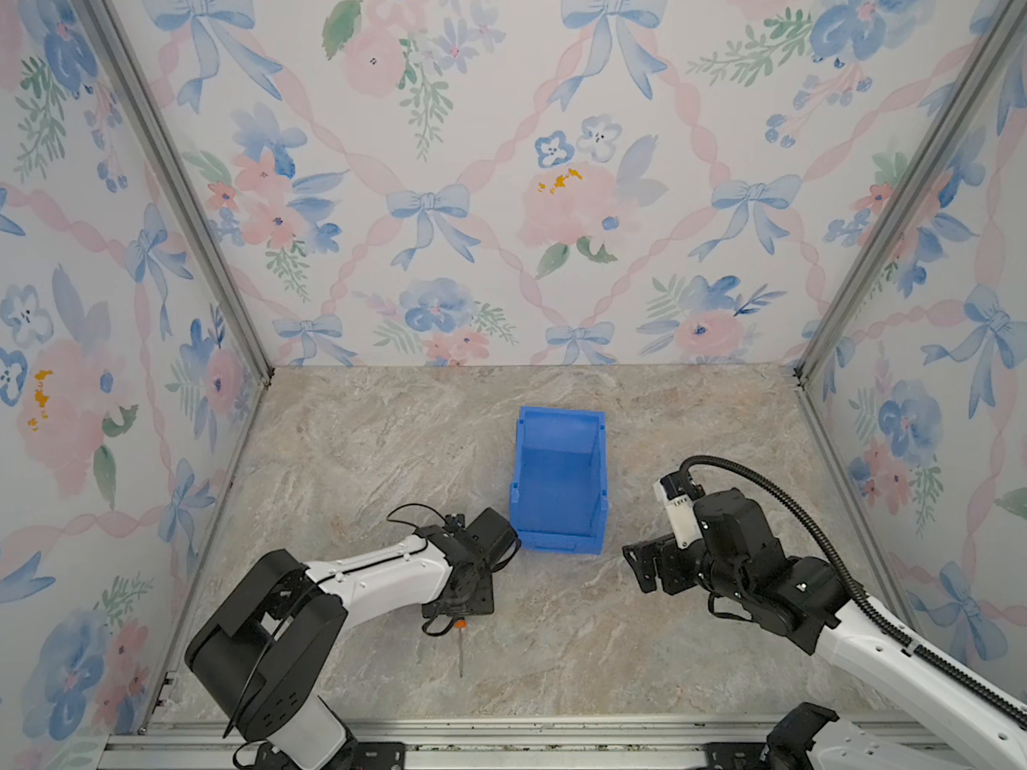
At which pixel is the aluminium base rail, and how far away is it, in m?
(450, 765), 0.775 m
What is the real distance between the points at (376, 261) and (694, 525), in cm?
74.8
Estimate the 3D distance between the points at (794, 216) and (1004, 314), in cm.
34.9
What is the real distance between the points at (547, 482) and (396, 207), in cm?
55.9
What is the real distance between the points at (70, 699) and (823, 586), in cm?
88.7
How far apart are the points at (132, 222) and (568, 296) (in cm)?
73.8
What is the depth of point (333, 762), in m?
0.652
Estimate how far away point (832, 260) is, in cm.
105.0
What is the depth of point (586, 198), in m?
0.961
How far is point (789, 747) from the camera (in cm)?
66.4
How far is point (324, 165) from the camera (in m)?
0.919
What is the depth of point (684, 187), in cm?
94.6
